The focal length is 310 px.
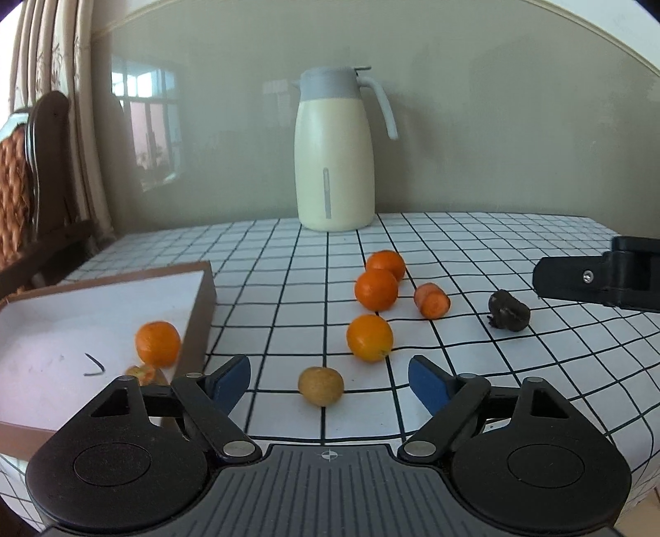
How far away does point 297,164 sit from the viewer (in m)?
0.47

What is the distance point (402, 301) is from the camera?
0.982 ft

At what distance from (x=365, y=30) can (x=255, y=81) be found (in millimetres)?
243

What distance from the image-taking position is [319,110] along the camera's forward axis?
16.48 inches

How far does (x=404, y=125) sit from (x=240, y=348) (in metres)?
0.52

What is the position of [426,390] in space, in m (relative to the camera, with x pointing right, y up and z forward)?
(0.039, -0.043, 0.118)

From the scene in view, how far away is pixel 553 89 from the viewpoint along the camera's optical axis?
46.6cm

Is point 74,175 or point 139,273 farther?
point 74,175

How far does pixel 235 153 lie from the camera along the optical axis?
56.7 cm

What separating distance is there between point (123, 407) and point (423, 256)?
14.93 inches

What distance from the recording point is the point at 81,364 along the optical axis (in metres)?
0.21

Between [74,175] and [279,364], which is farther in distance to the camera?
[74,175]

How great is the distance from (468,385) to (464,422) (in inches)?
0.85

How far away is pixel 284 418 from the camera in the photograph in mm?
181

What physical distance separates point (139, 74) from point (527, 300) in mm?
827

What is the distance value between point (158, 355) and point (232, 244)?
0.986ft

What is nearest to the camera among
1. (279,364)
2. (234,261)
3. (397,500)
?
(397,500)

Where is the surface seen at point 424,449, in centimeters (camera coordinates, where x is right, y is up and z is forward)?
(2.1, -3.7, 6.0)

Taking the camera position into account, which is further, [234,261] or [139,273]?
[234,261]

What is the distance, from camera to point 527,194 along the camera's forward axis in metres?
0.59

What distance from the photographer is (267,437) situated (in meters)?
0.17

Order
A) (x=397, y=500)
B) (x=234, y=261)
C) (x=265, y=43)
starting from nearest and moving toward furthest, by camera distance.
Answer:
(x=397, y=500) < (x=234, y=261) < (x=265, y=43)

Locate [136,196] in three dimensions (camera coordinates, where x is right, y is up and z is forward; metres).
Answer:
(-0.452, 0.208, 0.598)
